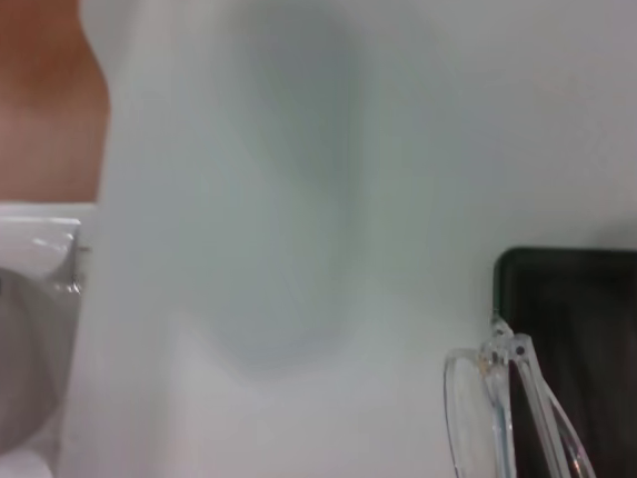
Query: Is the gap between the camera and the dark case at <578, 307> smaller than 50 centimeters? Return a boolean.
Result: True
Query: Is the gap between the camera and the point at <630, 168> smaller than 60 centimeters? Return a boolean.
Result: True
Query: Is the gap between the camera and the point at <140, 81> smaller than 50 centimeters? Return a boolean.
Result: True
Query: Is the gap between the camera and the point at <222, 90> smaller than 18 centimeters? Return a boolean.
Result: False
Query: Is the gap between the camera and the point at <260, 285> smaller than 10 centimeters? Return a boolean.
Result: False
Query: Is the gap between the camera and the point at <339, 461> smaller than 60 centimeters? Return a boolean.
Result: True
